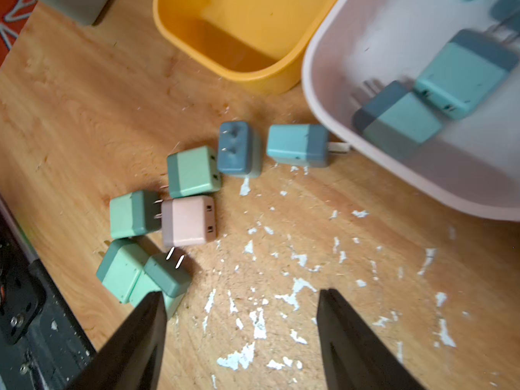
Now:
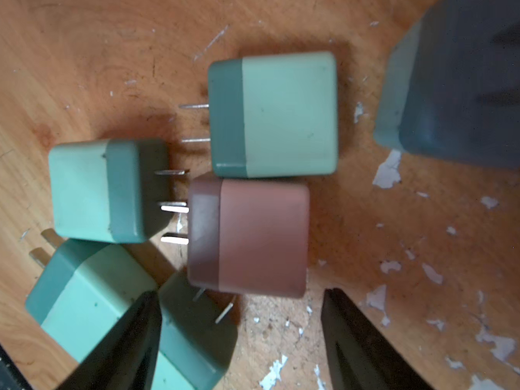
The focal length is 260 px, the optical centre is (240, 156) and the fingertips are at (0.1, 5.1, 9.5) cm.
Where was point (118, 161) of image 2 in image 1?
[135, 198]
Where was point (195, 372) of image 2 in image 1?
[167, 286]
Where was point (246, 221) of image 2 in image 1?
[182, 211]
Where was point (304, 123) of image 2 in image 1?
[198, 172]
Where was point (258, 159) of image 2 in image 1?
[184, 188]
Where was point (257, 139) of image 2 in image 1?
[183, 180]
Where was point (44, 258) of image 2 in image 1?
[103, 254]
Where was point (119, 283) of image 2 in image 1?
[136, 255]
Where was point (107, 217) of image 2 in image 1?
[131, 222]
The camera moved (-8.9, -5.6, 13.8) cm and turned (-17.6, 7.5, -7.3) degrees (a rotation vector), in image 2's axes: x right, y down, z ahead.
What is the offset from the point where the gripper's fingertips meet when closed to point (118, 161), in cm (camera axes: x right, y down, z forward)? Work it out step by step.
Match in image 1: (135, 198)
Lens distortion: small, but non-square pixels can throw off triangulation
Depth ≈ 10.4 cm
Right of the camera = (x - centre x) × depth / focal length = (118 - 240) × 10.4 / 260 = -4.9 cm
Down from the camera = (y - centre y) × depth / focal length = (161 - 156) × 10.4 / 260 = 0.2 cm
From the fingertips = (right, down, depth) - fingertips = (-4.9, 0.2, 10.4) - (0.1, 5.1, 9.5) = (-5.0, -4.9, 0.9) cm
Is that point where the fingertips would close? no
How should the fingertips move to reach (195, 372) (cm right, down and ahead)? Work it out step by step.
Match in image 1: (167, 286)
Lens distortion: small
With the camera's turn undone = (167, 286) rotated by (17.6, -7.5, 7.3) degrees = (127, 189)
Shift in y = 189 - 372 = -183 px
Pixels from centre = 189 - 156 = 33 px
Depth = (focal length × move down - pixels from centre × move ahead) / shift = (260 × (-5.6) - 33 × 13.8) / (-183) = (-1456 - 455.4) / (-183) = -1911.4 / (-183) = 10.4 cm
Right of the camera ≈ -1.8 cm
Down from the camera ≈ 8.0 cm
From the fingertips = (right, down, depth) - fingertips = (-1.8, 8.0, 10.4) - (0.1, 5.1, 9.5) = (-1.9, 2.9, 0.9) cm
Is that point where the fingertips would close? no
